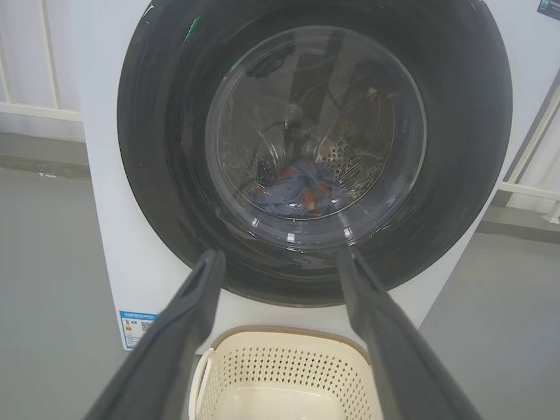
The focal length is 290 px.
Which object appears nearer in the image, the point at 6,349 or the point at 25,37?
the point at 6,349

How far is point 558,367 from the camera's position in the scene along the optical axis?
650mm

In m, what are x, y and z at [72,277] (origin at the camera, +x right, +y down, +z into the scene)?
(-0.495, 0.163, 0.683)

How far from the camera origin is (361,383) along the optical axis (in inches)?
18.74

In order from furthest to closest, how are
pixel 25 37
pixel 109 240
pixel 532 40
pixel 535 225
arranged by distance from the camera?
pixel 535 225 > pixel 25 37 > pixel 109 240 > pixel 532 40

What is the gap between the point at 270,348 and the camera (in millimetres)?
515

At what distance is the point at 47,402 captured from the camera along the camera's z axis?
45.9cm

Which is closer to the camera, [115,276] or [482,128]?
[482,128]

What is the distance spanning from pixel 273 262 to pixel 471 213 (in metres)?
0.275

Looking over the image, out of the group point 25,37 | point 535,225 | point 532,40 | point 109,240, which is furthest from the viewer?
point 535,225

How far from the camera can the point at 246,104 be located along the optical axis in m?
0.360

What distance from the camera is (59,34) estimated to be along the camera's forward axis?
2.608ft

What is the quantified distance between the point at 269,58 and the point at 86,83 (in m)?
0.213

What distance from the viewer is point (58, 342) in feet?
1.800

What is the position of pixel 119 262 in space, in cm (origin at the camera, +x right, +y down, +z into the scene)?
(-24.7, 8.1, 44.3)

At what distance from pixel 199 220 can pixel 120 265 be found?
16.7 cm

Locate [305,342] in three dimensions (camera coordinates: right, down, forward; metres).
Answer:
(0.045, 0.236, 0.511)

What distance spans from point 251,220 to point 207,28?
9.93 inches

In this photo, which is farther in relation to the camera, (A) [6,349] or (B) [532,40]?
(A) [6,349]

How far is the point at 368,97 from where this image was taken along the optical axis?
14.07 inches

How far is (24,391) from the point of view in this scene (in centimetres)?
46.6

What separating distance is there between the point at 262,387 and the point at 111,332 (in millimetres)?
323

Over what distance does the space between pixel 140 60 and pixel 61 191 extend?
86.5 cm
